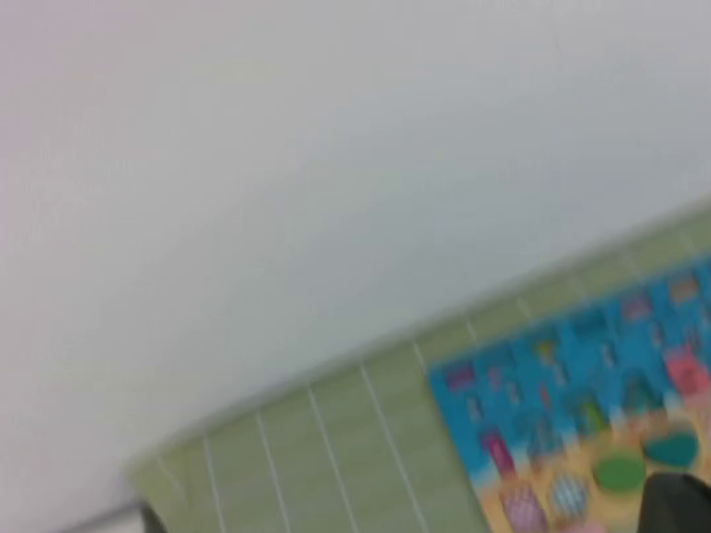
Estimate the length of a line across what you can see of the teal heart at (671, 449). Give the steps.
True span ≈ 3.4 cm
Endpoints: (644, 449), (698, 449)
Span in pixels = 698 - 644 = 54 px
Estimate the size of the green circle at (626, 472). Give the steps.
True span ≈ 3.3 cm
Endpoints: (593, 472), (645, 472)
Span in pixels = 645 - 593 = 52 px
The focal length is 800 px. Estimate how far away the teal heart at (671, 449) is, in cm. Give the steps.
Depth = focal length * true span / span in pixels = 800 * 3.4 / 54 = 50.4 cm
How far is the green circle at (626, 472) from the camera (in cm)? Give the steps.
Depth = focal length * true span / span in pixels = 800 * 3.3 / 52 = 50.8 cm
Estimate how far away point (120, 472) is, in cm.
68.3
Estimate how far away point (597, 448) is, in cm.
55.7
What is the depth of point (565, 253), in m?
0.67
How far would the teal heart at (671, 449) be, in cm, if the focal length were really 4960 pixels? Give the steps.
Depth = focal length * true span / span in pixels = 4960 * 3.4 / 54 = 312.3 cm
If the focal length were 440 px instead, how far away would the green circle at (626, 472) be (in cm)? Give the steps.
Depth = focal length * true span / span in pixels = 440 * 3.3 / 52 = 27.9 cm
